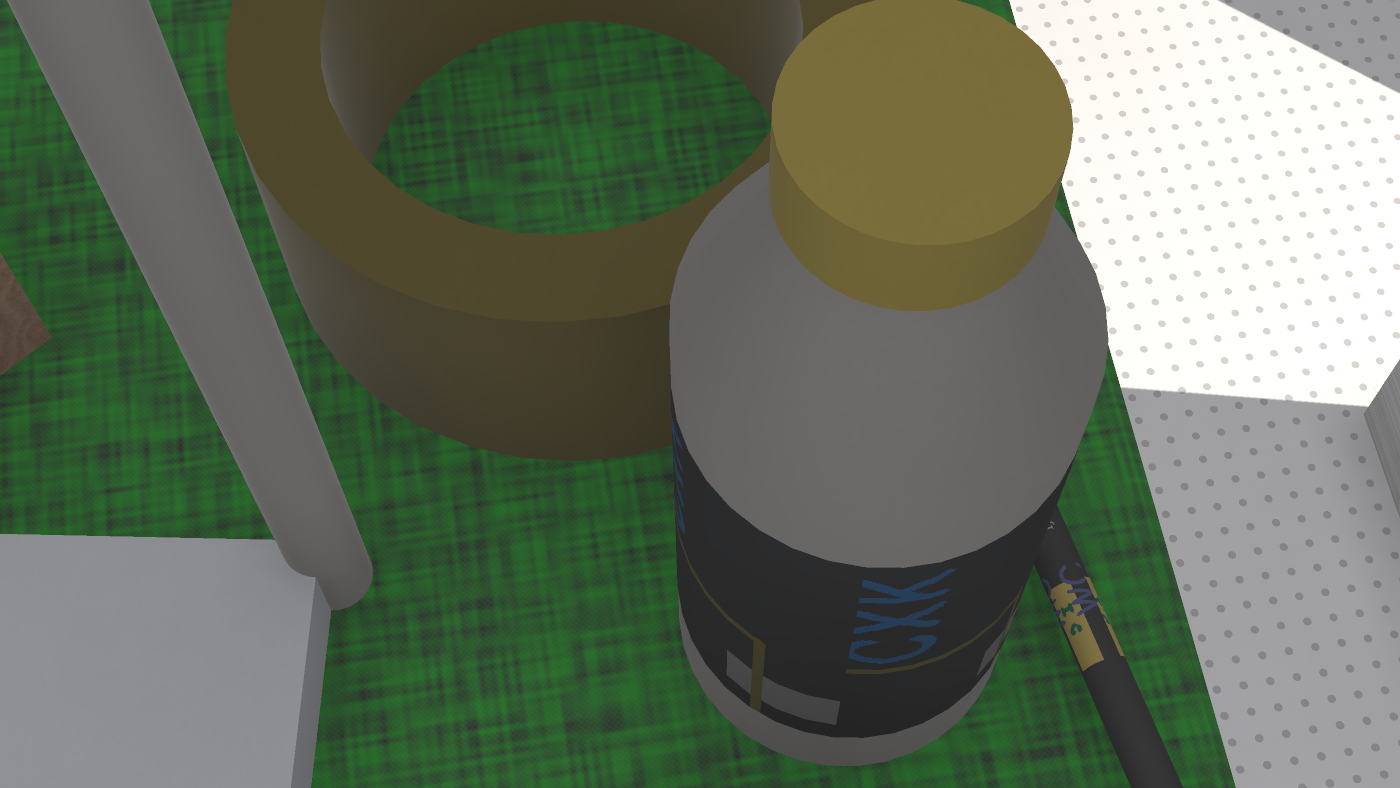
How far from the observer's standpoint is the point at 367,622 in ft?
1.059

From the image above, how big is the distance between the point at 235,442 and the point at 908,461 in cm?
9.8

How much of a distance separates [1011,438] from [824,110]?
0.150 feet

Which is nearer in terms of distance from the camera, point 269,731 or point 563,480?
point 269,731

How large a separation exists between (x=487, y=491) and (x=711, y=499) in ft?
0.309

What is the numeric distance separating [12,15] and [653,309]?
159mm

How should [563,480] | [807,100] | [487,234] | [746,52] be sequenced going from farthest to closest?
[746,52]
[563,480]
[487,234]
[807,100]

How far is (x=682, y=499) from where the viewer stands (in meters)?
0.265

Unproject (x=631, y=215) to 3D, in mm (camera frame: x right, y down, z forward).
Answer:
(-12, -32, 357)

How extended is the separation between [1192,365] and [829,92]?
96.6 cm

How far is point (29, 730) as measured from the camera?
30.0cm

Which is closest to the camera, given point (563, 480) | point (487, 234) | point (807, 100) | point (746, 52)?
point (807, 100)

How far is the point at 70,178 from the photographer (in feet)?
1.184

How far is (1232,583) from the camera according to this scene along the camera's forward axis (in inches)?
42.17

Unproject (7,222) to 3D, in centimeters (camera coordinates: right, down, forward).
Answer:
(-12.3, -3.0, 35.7)

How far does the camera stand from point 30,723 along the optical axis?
30.0 cm

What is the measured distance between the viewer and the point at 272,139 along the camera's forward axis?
307 mm

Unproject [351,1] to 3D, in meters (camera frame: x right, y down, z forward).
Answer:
(-0.057, -0.065, 0.331)

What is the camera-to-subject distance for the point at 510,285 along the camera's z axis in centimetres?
29.5

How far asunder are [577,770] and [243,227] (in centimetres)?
11.6

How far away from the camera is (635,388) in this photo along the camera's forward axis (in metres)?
0.315

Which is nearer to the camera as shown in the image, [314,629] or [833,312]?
[833,312]
